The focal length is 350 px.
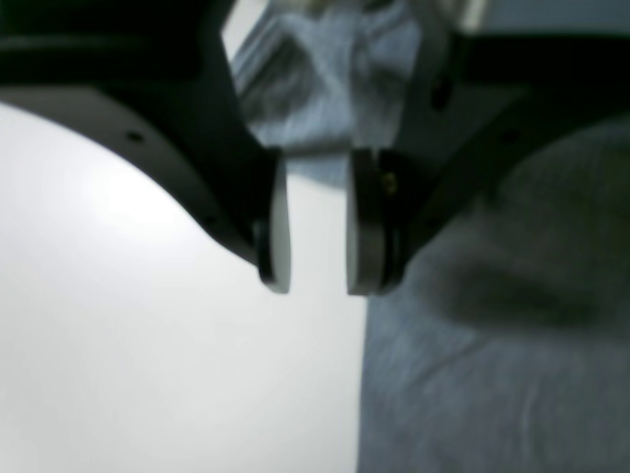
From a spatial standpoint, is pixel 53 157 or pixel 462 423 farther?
pixel 53 157

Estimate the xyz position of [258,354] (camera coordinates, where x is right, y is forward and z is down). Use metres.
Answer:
(-0.032, 0.198, 0.067)

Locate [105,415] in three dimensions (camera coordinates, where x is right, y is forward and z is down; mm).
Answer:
(-126, 217, 108)

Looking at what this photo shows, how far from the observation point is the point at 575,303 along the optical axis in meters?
0.157

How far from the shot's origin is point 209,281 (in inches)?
8.16

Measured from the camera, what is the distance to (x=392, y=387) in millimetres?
177

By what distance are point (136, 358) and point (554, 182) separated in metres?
0.241

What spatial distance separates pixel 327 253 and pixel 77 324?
0.166 metres

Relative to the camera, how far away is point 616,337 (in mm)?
154

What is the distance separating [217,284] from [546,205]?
173 mm

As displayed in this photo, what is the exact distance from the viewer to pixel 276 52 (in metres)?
0.180

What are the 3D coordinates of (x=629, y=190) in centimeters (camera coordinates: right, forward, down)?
(13.4, 15.0, -1.9)

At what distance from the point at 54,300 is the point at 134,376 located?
0.241ft

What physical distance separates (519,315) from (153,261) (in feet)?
0.662

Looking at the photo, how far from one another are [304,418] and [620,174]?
0.188 meters

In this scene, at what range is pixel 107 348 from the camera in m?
0.219

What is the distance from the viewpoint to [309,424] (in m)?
0.189

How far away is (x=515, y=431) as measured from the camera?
0.164m

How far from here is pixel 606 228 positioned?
0.153 meters

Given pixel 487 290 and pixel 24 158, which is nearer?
pixel 487 290
